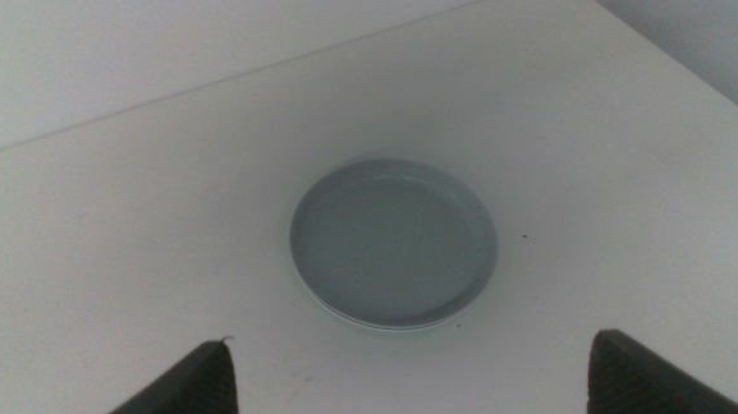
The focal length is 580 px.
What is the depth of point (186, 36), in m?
0.599
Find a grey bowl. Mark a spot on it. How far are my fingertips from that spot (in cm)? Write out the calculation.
Where the fingertips would meet: pixel (417, 371), depth ≈ 11.9 cm
Grey bowl: pixel (394, 244), depth ≈ 53.6 cm
Ahead = object depth − fingertip depth = 53.6 − 11.9 = 41.7 cm
Right of the fingertips ≈ -0.8 cm
Down from the fingertips ≈ -1.8 cm
Straight-line distance = √(ahead² + right² + down²) = √(41.7² + (-0.8)² + (-1.8)²) = 41.7 cm
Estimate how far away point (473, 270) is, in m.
0.523
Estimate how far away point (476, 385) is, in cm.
46.2
